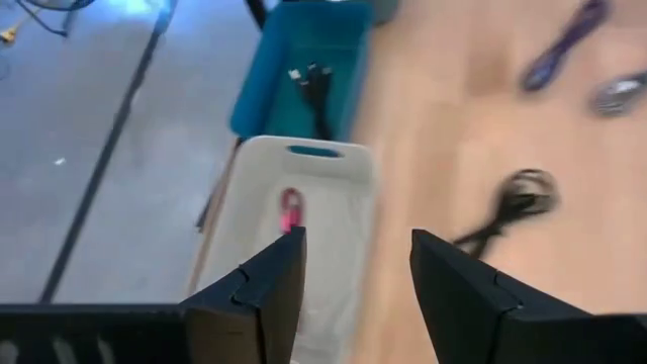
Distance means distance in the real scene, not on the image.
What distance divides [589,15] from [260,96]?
0.391 meters

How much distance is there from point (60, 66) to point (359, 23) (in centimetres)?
225.1

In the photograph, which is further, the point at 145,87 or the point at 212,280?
the point at 145,87

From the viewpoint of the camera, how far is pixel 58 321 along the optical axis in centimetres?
3.5

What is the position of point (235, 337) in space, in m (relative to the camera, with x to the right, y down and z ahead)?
(-0.013, 0.022, 0.047)

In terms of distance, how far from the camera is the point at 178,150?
1.491 metres

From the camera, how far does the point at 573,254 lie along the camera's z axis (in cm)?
30.0

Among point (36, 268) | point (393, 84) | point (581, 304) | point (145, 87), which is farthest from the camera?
point (145, 87)

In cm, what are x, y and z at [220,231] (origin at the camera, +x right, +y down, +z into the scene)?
(-9.7, 4.2, 30.1)

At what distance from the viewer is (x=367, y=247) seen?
34.3 centimetres

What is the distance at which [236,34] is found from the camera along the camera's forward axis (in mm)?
1668

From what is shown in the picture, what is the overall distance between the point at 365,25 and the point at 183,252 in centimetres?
121.6

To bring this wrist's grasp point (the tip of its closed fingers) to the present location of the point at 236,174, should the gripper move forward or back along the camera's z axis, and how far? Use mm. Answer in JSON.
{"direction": "forward", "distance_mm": 206}

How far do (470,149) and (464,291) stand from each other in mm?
319

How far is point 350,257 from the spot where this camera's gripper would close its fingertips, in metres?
0.240

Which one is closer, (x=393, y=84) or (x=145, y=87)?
(x=393, y=84)

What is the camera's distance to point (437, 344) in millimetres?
84

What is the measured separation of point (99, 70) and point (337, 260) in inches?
81.53

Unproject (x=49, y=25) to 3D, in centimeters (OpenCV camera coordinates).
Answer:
(-174.1, -100.0, 203.5)

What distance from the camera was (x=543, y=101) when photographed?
35.5 cm

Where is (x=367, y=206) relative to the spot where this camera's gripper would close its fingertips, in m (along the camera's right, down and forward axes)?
(0.034, 0.004, 0.247)

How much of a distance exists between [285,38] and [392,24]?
0.474 ft

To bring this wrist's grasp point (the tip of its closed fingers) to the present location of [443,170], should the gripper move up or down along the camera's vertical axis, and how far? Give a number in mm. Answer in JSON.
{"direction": "up", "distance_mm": 35}

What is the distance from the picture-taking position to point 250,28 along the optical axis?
5.447 ft

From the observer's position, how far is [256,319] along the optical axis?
0.057 meters

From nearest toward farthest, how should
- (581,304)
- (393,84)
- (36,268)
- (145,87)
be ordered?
(581,304), (393,84), (36,268), (145,87)

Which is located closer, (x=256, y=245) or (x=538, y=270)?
(x=538, y=270)
